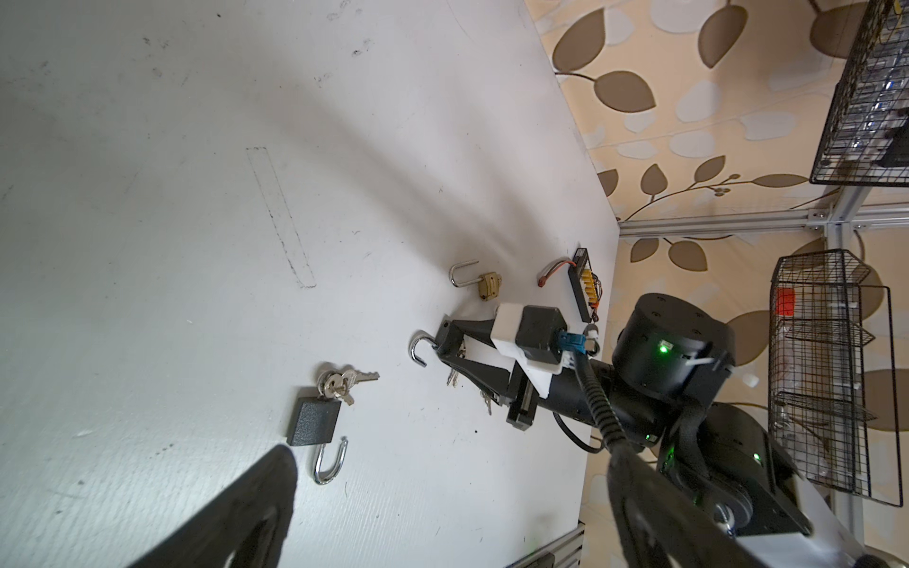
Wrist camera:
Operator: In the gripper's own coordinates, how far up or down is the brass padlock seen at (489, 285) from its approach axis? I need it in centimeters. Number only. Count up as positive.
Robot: -9
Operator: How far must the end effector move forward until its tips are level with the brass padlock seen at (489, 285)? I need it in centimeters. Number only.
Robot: 28
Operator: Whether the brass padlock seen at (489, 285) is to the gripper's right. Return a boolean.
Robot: True
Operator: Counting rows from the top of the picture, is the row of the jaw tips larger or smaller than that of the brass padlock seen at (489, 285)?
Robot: Larger
